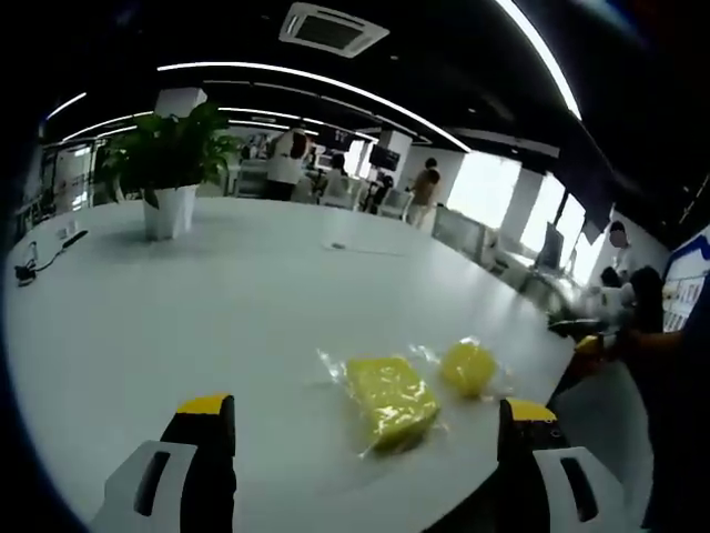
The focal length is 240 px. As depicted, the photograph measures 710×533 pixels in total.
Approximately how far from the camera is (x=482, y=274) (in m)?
0.865

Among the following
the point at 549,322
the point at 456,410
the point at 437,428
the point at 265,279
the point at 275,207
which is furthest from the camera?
the point at 275,207

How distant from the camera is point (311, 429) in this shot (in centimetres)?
18.5

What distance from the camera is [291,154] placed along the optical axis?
7.249 ft

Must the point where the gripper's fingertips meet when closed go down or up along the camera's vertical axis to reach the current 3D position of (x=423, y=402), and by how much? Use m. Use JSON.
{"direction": "down", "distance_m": 0.056}

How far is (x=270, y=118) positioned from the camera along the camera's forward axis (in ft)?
17.393

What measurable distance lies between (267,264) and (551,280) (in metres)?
1.106

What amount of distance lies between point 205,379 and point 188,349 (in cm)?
5.1

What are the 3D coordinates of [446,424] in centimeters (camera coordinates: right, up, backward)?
(9.1, -15.2, -22.5)

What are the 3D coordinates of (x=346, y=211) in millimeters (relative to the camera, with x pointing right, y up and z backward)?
(-103, 405, -1157)

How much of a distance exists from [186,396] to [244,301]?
0.585 feet

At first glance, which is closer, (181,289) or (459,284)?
(181,289)

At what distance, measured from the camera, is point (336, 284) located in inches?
17.38

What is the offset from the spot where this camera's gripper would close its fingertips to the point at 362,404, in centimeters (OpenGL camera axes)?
(-0.1, -4.9, -6.5)

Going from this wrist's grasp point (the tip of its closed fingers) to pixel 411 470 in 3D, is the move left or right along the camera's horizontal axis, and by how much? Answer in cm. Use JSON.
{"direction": "right", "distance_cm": 4.4}

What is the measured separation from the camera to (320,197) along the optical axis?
2736mm

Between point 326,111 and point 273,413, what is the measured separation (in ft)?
23.856

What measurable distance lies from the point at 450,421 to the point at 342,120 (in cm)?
785.1

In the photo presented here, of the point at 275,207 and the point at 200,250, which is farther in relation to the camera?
the point at 275,207

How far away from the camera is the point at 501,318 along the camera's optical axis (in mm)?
540

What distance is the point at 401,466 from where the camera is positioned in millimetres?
171

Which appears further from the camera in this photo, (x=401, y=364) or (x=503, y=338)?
(x=503, y=338)

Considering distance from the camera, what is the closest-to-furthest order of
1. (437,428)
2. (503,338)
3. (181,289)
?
(437,428) < (181,289) < (503,338)

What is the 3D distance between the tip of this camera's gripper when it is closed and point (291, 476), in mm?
116

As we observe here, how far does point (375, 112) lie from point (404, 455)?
245.47 inches

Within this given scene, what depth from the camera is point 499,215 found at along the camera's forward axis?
4.340m

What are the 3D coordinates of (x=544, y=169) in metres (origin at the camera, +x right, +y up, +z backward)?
(3.664, 2.502, -3.315)
